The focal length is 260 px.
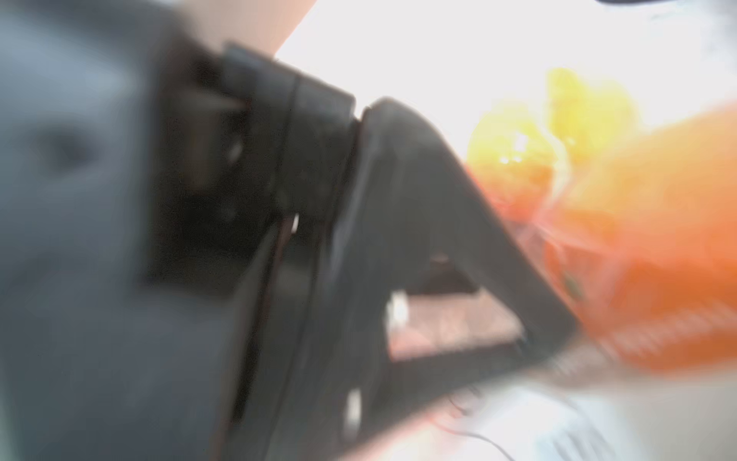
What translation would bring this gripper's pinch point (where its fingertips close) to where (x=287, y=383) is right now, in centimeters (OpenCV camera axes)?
(-1.3, -2.8, -5.1)

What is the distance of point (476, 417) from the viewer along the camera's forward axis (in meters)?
0.11

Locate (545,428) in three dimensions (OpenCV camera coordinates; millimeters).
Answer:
(75, 71, 104)

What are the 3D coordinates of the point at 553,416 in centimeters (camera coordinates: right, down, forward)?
(7.9, 6.7, 10.5)

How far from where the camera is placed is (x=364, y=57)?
1.307ft

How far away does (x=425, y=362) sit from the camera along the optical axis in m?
0.06

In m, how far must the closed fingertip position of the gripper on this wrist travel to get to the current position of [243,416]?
0.06

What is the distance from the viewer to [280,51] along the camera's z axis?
0.44m

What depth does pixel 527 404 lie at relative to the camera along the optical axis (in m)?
0.11

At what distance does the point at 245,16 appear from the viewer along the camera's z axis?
401 mm

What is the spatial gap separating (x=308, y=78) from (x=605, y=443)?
5.82 inches

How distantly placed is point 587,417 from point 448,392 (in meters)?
0.08

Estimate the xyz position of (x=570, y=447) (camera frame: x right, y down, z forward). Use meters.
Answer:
(0.080, 0.074, 0.098)

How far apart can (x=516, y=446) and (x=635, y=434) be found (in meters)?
0.04

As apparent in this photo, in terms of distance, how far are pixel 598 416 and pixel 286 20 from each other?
55.6 centimetres

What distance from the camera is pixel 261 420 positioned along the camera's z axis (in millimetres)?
44

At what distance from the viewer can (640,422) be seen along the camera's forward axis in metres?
0.10

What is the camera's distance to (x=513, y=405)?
4.38 inches

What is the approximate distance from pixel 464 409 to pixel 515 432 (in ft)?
0.07
